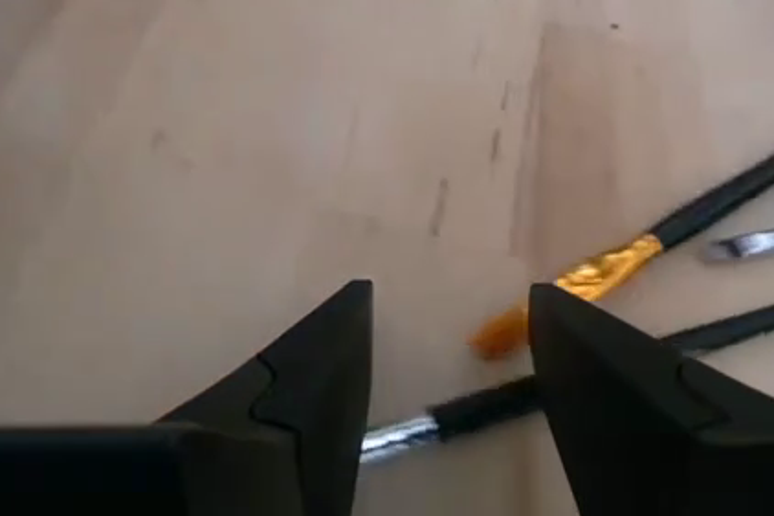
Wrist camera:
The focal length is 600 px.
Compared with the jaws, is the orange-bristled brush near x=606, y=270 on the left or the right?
Compared with the jaws, the orange-bristled brush near x=606, y=270 is off to the right.
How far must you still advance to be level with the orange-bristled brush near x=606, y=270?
In the pointing direction, the distance still to close between the jaws and the orange-bristled brush near x=606, y=270 is 9 millimeters.
